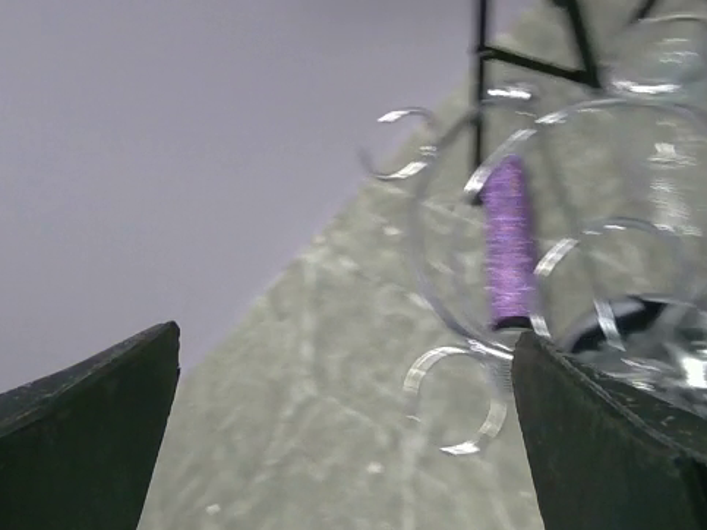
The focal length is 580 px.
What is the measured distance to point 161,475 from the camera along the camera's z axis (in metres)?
0.63

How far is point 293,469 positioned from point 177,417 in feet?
0.60

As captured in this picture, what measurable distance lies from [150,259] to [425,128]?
0.35 m

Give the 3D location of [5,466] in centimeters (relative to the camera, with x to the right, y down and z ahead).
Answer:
(-4.8, 2.8, 7.9)

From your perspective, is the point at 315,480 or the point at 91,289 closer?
the point at 315,480

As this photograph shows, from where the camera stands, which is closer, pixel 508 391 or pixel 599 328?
pixel 599 328

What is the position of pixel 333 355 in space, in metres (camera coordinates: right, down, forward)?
(-0.021, 0.093, 0.590)

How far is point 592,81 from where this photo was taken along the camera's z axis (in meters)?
0.56

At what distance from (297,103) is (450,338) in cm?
29.1

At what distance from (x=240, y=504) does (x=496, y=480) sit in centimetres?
25.9

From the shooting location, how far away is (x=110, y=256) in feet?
1.91

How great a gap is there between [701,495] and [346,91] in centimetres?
60.8

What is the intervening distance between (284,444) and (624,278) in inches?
13.85

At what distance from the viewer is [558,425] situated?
0.362ft

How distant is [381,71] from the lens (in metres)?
0.64

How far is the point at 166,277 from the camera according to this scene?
626mm

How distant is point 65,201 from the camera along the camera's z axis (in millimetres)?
533

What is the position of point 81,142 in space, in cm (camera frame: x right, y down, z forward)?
(-24.3, -10.9, 51.5)

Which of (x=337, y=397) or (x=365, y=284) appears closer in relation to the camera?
(x=337, y=397)

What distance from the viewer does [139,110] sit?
52.7cm

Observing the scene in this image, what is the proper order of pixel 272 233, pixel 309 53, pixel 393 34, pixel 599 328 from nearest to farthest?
pixel 599 328 → pixel 309 53 → pixel 393 34 → pixel 272 233

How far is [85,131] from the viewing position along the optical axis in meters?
0.51

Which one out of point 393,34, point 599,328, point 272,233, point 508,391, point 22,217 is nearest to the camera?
point 599,328
